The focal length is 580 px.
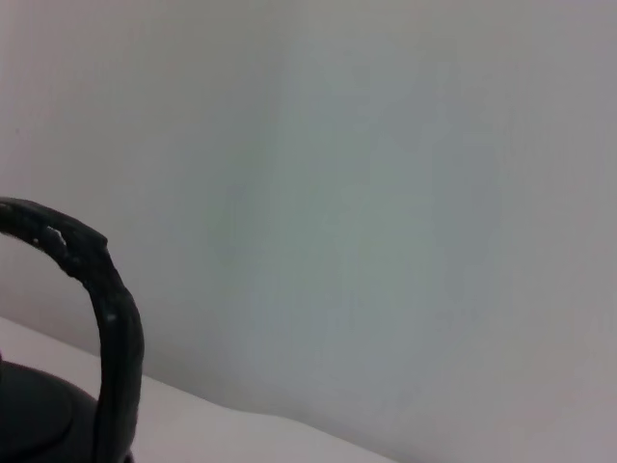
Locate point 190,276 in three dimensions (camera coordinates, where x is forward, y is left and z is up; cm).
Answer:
(46.8, 10.0, -3.5)

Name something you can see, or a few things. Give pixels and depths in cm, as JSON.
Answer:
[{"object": "handle", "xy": [109, 309], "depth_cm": 18.0}]

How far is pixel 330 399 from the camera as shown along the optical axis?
0.441 metres

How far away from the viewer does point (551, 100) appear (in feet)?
1.232

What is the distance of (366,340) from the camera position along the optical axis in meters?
0.428

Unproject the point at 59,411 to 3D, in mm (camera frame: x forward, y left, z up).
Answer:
(207, 90, -63)

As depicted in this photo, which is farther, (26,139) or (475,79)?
(26,139)

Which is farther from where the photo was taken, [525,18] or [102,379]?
[525,18]

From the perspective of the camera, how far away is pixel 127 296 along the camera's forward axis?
18.9 centimetres

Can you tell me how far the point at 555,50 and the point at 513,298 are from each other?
16.2 centimetres

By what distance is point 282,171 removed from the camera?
0.436 meters

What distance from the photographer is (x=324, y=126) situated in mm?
423

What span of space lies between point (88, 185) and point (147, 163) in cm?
6.1

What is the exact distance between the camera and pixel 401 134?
40.6 centimetres

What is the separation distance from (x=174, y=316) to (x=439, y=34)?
0.964 ft

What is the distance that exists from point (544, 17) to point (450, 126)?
0.087 meters

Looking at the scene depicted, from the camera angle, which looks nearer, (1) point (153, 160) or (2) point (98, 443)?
(2) point (98, 443)

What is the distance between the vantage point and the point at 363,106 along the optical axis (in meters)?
0.413
